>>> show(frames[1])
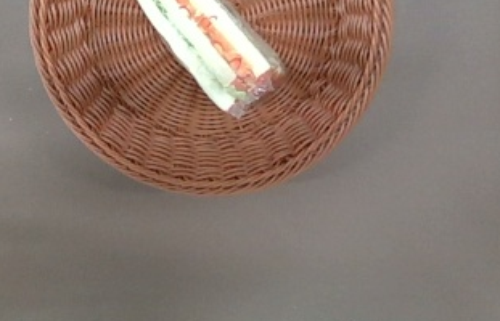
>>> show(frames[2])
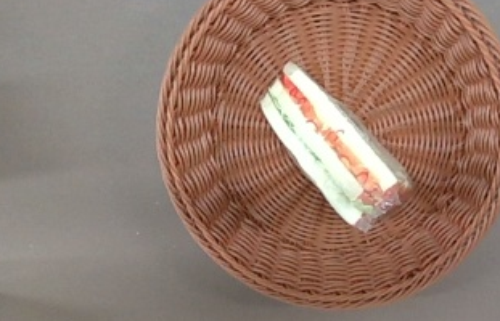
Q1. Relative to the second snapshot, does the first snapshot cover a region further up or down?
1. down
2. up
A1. 1

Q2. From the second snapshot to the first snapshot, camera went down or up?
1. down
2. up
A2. 1

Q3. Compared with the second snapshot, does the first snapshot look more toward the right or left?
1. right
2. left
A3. 1

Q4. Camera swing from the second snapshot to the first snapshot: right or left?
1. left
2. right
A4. 2

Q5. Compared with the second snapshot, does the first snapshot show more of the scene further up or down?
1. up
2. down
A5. 2

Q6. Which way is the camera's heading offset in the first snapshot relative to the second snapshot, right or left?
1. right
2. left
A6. 1

